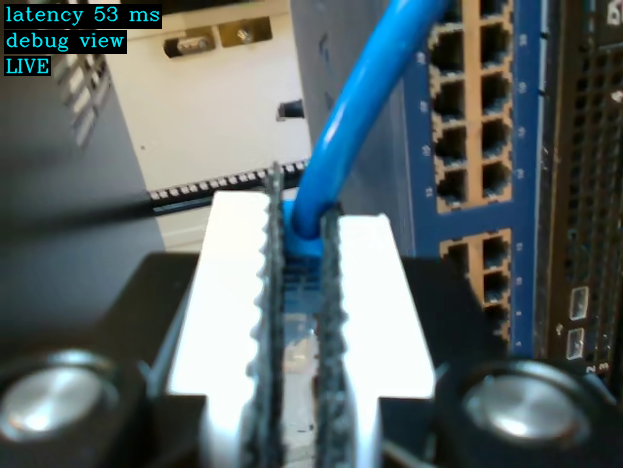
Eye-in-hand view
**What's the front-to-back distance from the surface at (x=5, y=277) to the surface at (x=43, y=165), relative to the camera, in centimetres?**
7.2 cm

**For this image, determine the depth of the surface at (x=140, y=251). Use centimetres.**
50.0 cm

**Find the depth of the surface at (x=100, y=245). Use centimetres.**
38.0 cm

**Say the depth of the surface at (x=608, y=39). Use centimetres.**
17.1 cm

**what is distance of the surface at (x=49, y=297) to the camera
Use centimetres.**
27.6 cm

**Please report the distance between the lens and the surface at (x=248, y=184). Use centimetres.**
87.9 cm

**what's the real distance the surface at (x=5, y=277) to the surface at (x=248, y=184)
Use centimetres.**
65.1 cm

